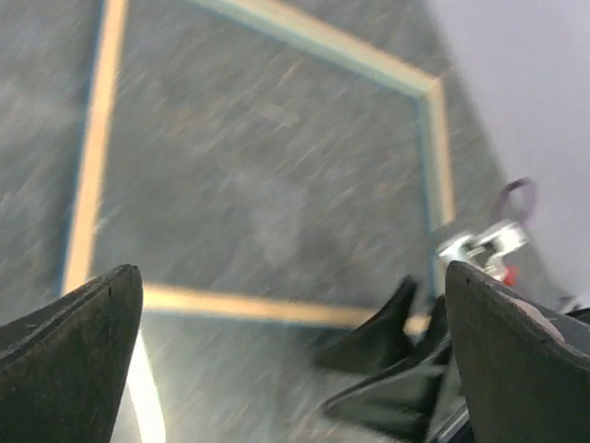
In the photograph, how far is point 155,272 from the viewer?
1.425 ft

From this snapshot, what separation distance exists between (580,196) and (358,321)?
1.414 feet

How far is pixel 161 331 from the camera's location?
426mm

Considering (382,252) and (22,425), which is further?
(382,252)

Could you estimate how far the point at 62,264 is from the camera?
394 mm

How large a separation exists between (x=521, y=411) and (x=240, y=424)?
1.255 ft

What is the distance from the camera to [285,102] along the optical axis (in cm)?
56.4

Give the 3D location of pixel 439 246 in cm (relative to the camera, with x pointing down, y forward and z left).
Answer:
(2.0, 42.5, -11.7)

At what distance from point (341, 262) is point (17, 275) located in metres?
0.304

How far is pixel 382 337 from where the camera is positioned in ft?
1.566

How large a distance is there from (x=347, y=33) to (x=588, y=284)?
1.697 feet

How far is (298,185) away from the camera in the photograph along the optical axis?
546mm

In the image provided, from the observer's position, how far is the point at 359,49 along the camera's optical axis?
645 mm

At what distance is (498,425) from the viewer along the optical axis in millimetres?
110

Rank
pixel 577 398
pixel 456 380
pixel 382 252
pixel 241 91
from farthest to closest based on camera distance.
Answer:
1. pixel 382 252
2. pixel 241 91
3. pixel 456 380
4. pixel 577 398

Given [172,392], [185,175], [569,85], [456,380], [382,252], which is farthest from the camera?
[569,85]

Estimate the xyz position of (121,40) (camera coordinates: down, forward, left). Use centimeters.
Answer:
(-16.2, 46.7, 15.6)

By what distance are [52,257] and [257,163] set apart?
8.30 inches

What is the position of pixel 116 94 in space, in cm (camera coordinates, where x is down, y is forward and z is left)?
(-11.0, 45.3, 15.5)

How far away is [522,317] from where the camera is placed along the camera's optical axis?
0.327ft

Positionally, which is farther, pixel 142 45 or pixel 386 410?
pixel 142 45

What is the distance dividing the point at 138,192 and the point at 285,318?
17.2 cm

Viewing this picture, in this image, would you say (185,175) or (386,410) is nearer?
(386,410)
